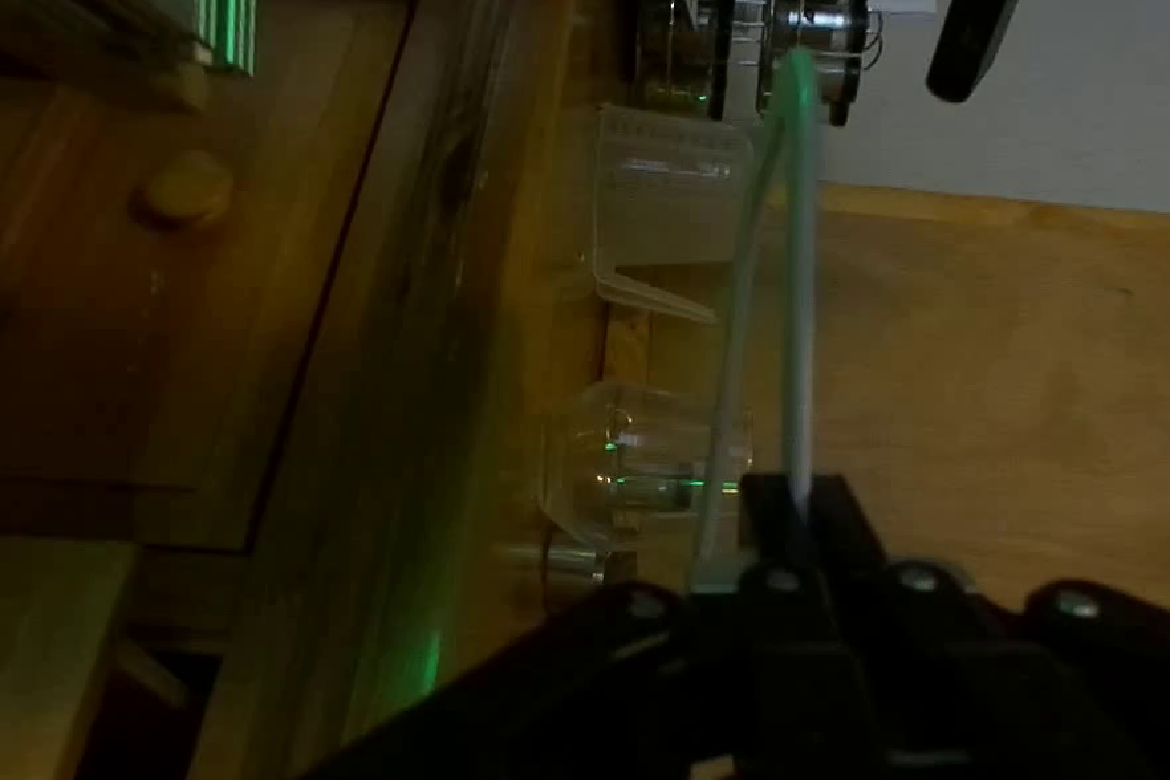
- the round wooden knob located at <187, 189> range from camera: 20.0 inches.
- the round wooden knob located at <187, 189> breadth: 1.8 inches.
